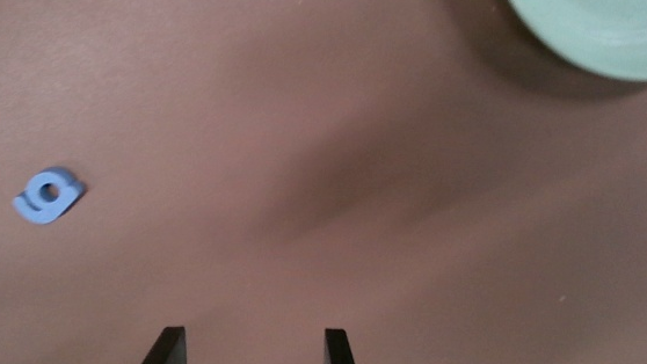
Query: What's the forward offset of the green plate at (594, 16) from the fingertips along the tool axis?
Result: Approximately 7.9 cm.
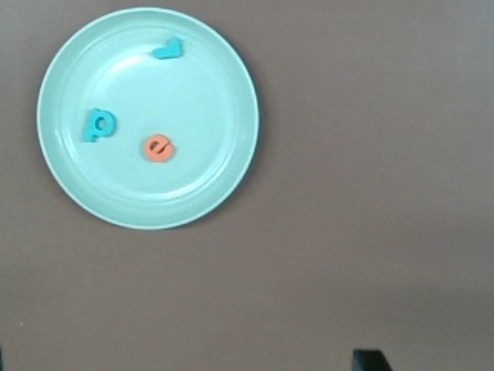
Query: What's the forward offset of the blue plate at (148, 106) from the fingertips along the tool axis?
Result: Approximately 39.2 cm.
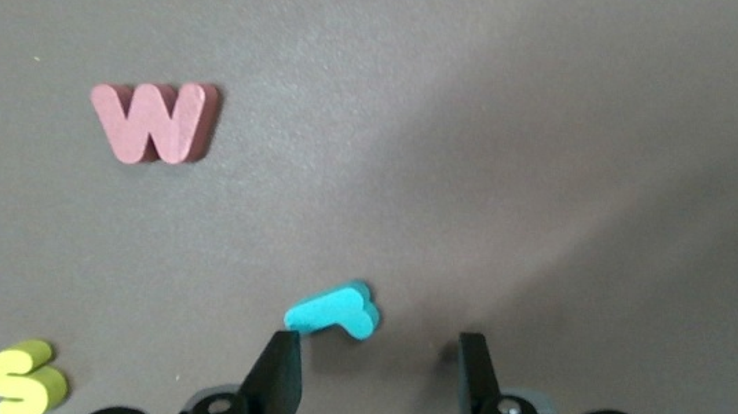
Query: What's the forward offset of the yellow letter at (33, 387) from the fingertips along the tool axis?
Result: Approximately 0.9 cm.
